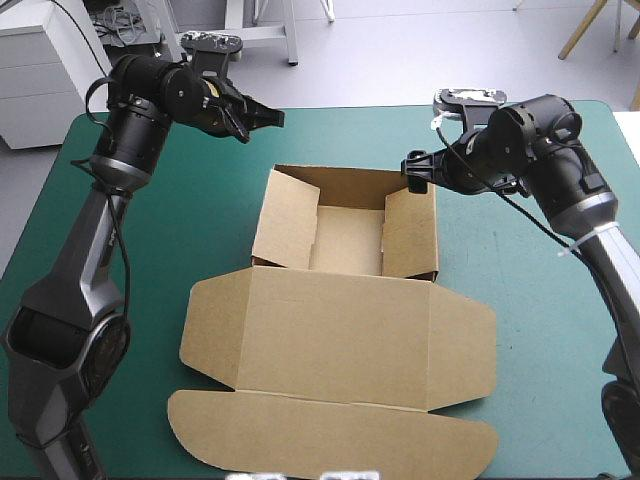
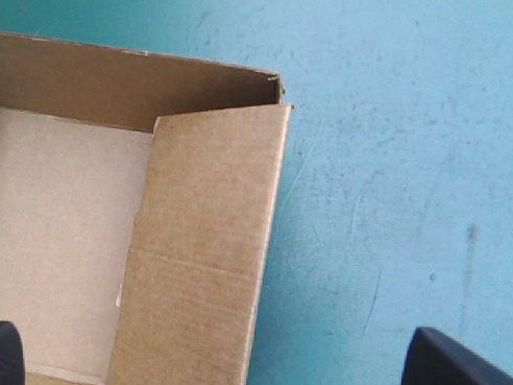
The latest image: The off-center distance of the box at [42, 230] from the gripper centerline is 117 mm to the left.
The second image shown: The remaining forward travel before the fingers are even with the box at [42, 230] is 230 mm.
